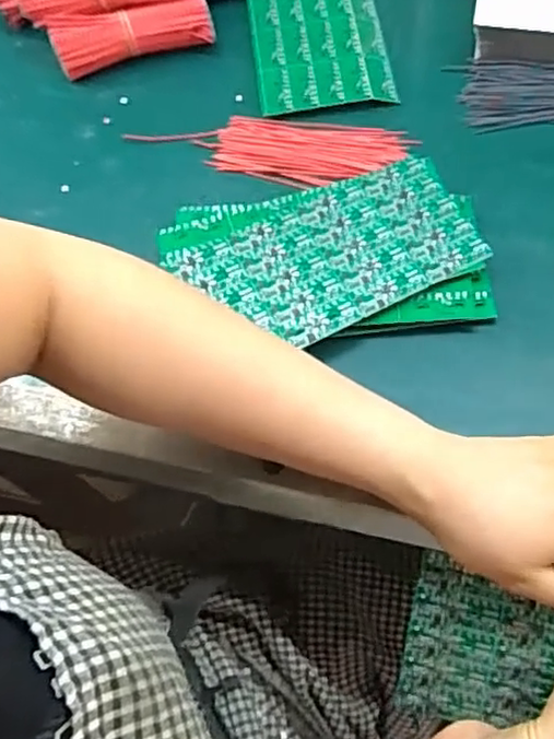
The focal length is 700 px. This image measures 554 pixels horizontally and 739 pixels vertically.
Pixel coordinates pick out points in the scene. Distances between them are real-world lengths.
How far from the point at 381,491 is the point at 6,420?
0.226 m

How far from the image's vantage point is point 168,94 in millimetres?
567

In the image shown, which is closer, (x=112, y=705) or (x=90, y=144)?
(x=112, y=705)

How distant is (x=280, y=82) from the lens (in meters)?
0.544

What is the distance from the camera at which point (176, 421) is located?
34.4 cm

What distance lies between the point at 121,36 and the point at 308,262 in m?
0.261

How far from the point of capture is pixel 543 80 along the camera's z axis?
0.506 metres

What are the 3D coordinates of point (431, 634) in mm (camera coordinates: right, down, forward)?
(87, 146, 374)

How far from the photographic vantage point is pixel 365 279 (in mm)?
434

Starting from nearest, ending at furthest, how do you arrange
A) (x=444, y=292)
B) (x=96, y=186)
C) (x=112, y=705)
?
(x=112, y=705) < (x=444, y=292) < (x=96, y=186)

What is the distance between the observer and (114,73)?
583 millimetres

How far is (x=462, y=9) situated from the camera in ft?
1.817

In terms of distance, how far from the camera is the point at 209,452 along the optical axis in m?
0.403

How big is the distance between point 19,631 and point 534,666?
0.879 ft

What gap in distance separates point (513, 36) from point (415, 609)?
420mm

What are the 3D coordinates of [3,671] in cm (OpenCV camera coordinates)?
(-7.4, 8.5, 21.3)

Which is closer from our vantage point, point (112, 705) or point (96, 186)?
point (112, 705)

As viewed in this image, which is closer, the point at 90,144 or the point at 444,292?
the point at 444,292

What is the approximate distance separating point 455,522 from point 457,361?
0.126m

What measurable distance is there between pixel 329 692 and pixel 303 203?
32.9 cm

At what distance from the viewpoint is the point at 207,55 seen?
1.912 ft

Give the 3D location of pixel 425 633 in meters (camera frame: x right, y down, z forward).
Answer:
(0.084, 0.146, 0.375)

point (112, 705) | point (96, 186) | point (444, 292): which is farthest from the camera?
point (96, 186)
